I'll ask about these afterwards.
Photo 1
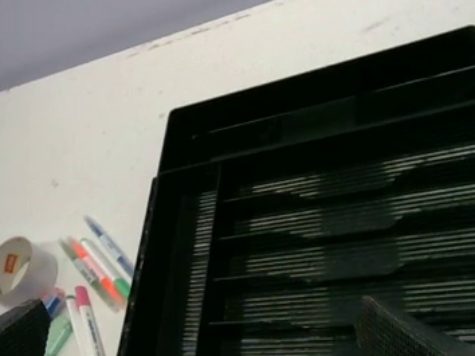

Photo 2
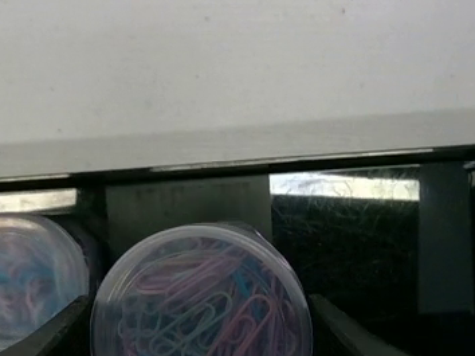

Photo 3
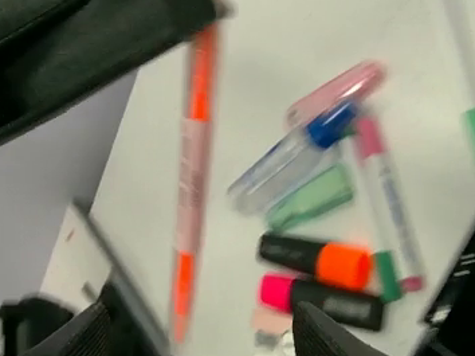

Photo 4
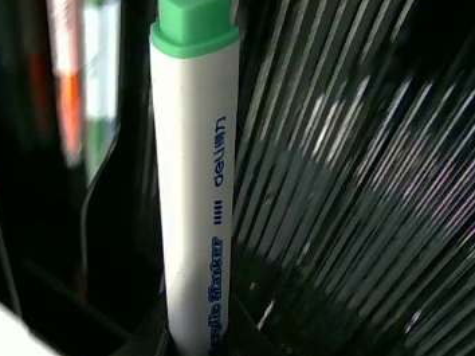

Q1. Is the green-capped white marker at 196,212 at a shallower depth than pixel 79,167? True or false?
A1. true

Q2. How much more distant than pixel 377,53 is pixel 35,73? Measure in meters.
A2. 0.078 metres

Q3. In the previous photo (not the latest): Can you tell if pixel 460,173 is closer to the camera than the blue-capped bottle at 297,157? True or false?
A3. true

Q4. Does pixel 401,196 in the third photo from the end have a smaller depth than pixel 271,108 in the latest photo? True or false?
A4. false

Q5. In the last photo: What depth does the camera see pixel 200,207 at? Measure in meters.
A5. 0.085 metres

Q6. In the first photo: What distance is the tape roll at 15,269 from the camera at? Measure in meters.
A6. 0.646 metres

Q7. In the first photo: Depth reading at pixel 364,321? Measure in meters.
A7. 0.144 metres

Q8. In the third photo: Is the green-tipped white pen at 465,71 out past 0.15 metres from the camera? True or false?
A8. true

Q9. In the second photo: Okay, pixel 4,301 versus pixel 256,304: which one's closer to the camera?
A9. pixel 256,304

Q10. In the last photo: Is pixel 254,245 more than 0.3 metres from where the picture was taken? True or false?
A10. false

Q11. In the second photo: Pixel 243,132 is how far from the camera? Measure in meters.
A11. 0.266 metres

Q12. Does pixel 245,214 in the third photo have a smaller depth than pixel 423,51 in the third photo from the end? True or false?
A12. false

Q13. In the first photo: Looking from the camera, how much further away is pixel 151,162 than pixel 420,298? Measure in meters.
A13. 0.248 metres

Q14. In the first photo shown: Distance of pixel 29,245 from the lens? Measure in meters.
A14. 0.628 metres

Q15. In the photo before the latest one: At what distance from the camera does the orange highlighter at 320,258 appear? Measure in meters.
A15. 0.361 metres

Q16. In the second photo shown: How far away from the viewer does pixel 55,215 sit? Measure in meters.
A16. 0.257 metres

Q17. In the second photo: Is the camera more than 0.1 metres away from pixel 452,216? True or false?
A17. true

